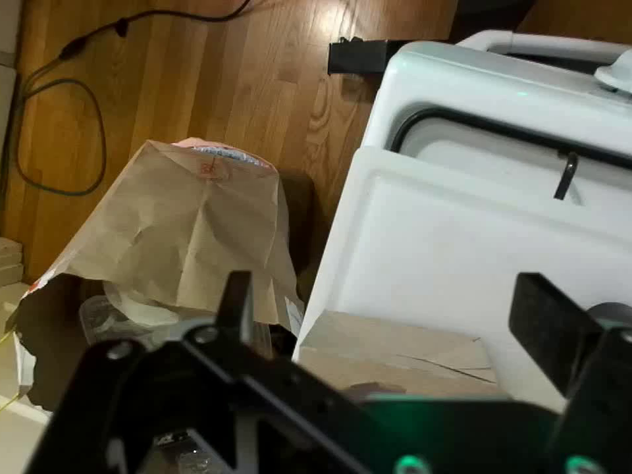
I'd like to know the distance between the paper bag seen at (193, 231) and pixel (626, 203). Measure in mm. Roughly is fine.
418 mm
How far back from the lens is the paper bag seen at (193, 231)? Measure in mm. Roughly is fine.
560 mm
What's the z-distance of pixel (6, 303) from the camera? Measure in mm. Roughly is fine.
1415 mm
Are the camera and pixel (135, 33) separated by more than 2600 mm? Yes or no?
no
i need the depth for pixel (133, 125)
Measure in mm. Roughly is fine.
1428 mm
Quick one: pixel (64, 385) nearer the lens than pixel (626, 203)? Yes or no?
no
